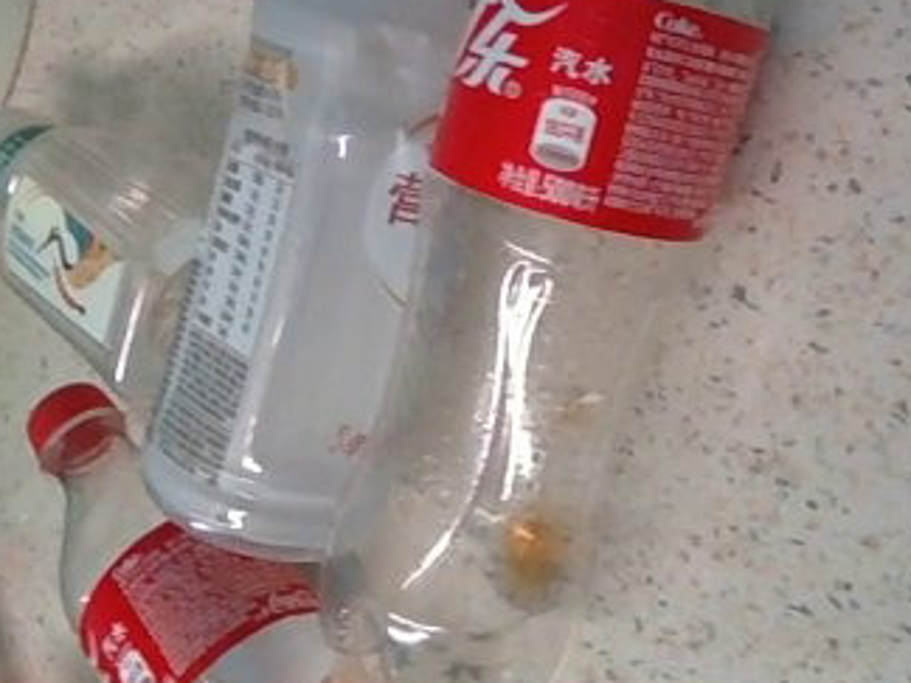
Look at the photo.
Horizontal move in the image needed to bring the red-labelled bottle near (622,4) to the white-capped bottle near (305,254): left.
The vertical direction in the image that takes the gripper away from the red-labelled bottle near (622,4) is down.
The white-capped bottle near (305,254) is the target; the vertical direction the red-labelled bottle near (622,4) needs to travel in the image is down.
